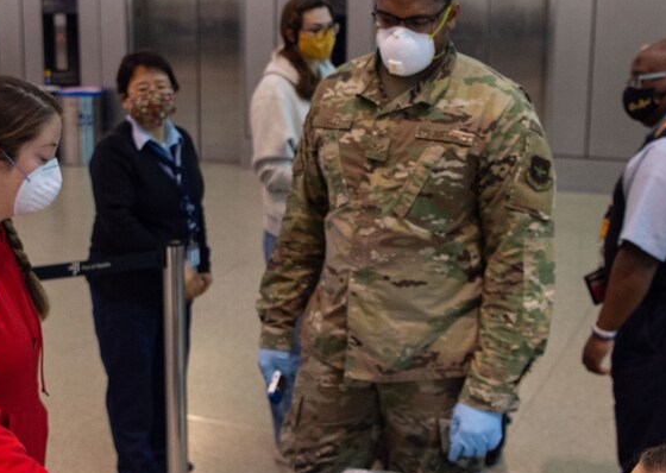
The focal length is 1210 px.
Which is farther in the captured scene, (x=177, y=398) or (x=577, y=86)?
(x=577, y=86)

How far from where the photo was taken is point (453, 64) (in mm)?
2680

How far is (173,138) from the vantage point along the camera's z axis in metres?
3.97

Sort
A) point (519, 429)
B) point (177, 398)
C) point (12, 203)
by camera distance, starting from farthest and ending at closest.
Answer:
point (519, 429) > point (177, 398) > point (12, 203)

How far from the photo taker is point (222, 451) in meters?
4.58

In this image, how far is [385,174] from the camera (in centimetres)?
266

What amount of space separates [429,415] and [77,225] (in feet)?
21.4

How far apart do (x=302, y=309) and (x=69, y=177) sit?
901 centimetres

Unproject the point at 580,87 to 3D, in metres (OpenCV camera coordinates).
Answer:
(2.17, -1.30, 10.82)

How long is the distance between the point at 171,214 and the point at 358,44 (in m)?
7.81

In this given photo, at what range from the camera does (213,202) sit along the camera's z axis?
9992mm

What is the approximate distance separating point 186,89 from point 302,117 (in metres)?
8.65

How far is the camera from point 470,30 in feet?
37.5

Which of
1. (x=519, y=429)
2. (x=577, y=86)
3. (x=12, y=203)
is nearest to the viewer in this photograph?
(x=12, y=203)

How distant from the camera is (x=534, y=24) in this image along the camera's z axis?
1116 centimetres

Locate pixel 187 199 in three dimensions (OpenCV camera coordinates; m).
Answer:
(-0.48, -0.12, 3.98)

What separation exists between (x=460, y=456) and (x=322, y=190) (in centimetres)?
70

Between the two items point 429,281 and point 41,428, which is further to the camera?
point 429,281

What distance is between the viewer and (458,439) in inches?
103

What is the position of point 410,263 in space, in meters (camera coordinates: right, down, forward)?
(0.17, 0.06, 2.68)

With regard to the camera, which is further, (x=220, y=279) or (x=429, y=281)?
(x=220, y=279)

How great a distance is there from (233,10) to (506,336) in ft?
33.6

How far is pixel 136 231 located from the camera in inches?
148
